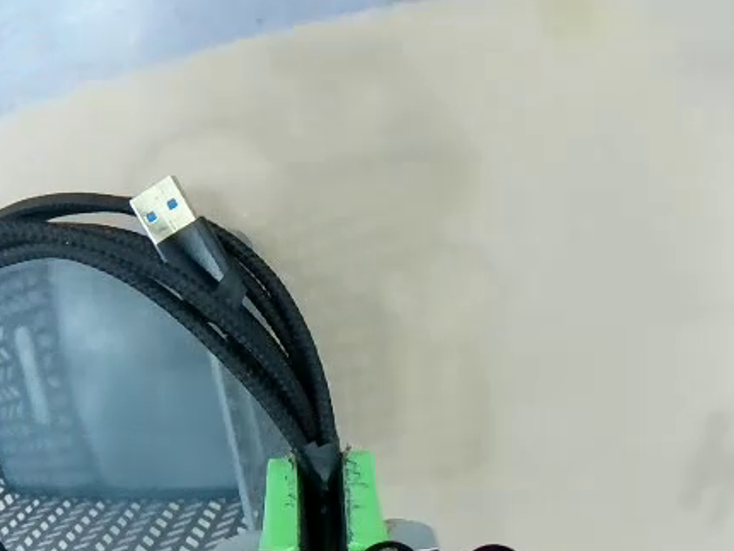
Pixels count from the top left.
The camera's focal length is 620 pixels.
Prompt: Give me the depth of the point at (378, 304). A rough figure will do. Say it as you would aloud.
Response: Forty-two centimetres

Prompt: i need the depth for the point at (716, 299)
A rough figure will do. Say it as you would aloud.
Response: Forty centimetres

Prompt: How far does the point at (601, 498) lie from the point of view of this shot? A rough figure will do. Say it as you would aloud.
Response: Forty-three centimetres

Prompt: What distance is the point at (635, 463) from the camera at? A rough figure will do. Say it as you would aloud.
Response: Forty-two centimetres

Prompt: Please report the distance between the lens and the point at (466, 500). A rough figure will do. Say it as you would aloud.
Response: Forty-three centimetres

